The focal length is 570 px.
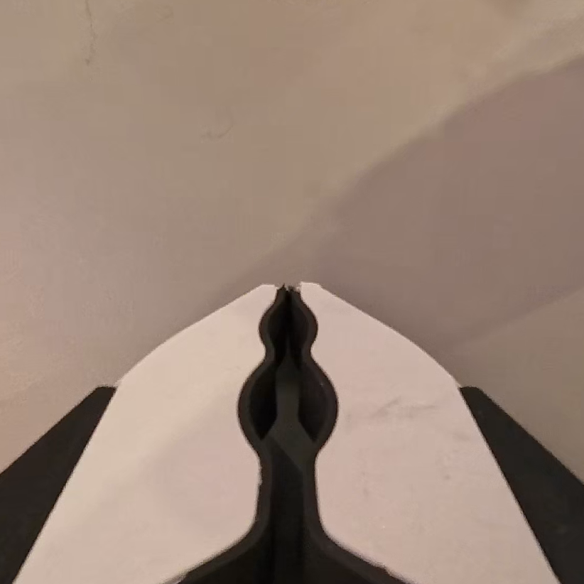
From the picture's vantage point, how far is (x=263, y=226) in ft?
0.497

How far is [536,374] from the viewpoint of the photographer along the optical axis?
0.146 metres

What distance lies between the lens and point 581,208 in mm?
158

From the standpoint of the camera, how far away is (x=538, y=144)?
162 mm

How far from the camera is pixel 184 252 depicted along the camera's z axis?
148mm

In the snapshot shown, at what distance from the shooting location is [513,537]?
0.068 m
